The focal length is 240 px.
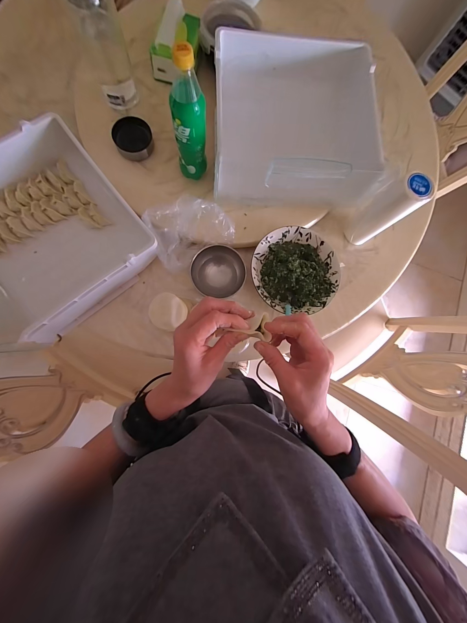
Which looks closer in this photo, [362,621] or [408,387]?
[362,621]

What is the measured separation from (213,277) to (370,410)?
537mm

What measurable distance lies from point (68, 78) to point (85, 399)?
84.7cm

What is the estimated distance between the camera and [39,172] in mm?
546

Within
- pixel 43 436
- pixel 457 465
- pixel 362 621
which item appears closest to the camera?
pixel 362 621

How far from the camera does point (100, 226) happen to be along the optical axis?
55.4 centimetres

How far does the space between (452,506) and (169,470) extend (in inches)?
57.38

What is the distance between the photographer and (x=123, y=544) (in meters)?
0.176

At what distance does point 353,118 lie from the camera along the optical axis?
564 millimetres

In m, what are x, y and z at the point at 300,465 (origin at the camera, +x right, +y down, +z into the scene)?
(0.067, 0.155, 0.240)

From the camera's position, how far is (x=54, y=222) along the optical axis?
1.800ft

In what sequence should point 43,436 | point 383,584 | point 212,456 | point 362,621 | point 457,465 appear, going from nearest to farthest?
point 362,621 < point 383,584 < point 212,456 < point 457,465 < point 43,436

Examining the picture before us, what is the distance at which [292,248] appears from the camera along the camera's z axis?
57.6cm

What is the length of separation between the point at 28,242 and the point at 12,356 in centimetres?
86.2

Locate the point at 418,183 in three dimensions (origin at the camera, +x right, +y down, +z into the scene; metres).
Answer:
(0.346, -0.239, 0.446)

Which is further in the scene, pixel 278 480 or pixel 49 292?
pixel 49 292

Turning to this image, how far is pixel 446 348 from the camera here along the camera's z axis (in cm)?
130.5

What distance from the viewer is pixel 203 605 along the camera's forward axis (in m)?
0.142

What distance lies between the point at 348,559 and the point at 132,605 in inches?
5.87

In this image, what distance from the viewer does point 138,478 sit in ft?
0.730

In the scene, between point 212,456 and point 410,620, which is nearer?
point 410,620

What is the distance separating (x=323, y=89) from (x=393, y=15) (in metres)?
1.144

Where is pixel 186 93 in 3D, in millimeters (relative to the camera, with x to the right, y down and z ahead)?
(-75, -349, 382)
